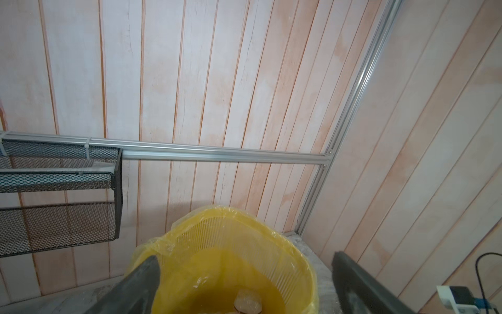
TCP approach distance the yellow lattice bin @ (220, 253): 8.4 in
the yellow lattice bin @ (220, 253) lateral displacement from the gripper axis: Left: 2.4 in
